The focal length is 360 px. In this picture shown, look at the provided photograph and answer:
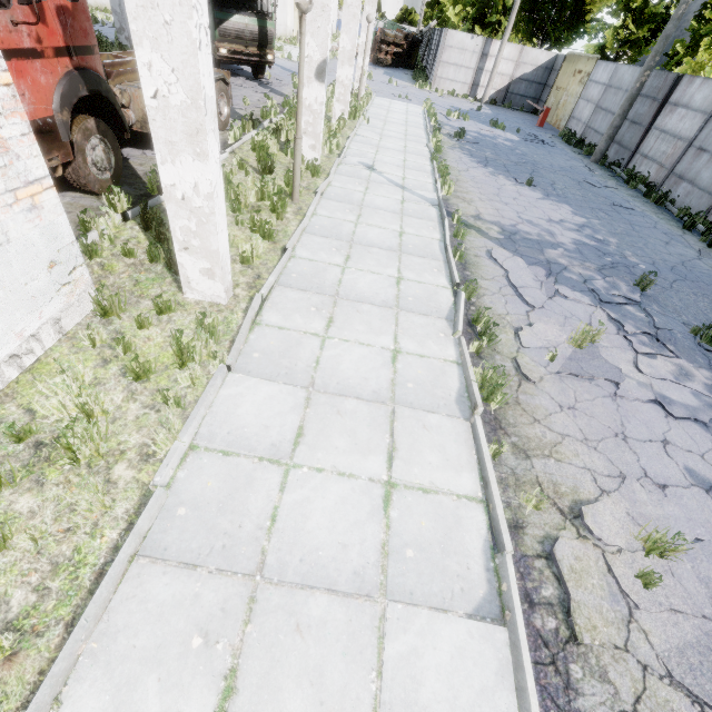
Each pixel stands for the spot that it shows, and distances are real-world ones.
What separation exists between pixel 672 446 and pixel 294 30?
5844 cm

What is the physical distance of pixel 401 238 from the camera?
25.2 feet

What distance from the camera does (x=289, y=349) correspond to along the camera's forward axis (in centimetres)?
468

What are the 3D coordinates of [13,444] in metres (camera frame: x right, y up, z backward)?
(-3.10, -0.80, -3.23)

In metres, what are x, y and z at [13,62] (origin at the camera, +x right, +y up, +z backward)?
(-4.56, 3.90, -4.74)

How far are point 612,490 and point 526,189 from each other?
11251 millimetres

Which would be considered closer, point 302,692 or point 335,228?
point 302,692

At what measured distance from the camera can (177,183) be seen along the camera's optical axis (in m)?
4.03

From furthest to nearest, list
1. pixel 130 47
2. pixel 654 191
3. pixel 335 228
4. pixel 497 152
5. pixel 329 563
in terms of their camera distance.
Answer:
pixel 130 47
pixel 497 152
pixel 654 191
pixel 335 228
pixel 329 563

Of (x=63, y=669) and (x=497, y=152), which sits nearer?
(x=63, y=669)

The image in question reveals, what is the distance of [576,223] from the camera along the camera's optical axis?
34.1ft

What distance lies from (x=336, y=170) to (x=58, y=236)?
8024mm

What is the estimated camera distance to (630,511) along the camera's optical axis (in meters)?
3.76

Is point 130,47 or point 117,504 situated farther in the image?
point 130,47

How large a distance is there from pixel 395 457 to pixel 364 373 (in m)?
1.26

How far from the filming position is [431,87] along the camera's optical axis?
1111 inches

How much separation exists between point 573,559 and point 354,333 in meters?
3.51

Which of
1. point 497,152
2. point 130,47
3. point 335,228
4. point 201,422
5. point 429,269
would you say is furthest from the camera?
point 130,47

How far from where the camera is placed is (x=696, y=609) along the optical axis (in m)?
3.15

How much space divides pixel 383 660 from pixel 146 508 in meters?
2.14

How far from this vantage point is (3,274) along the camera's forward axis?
339cm

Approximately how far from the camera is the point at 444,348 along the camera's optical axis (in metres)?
5.21

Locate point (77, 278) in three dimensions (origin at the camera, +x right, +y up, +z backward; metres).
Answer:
(-3.35, 0.93, -4.28)
